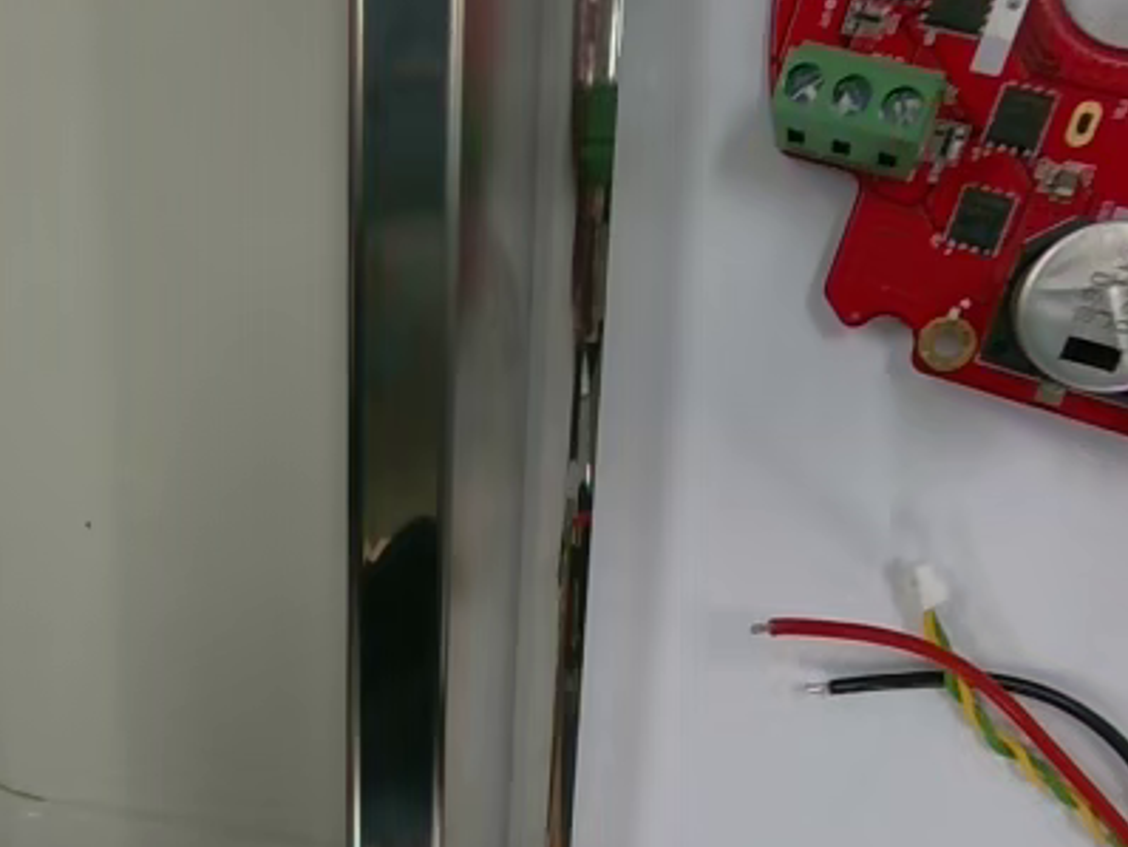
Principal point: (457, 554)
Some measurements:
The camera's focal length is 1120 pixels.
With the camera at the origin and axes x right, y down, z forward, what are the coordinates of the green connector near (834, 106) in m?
(0.038, -0.045, 0.112)
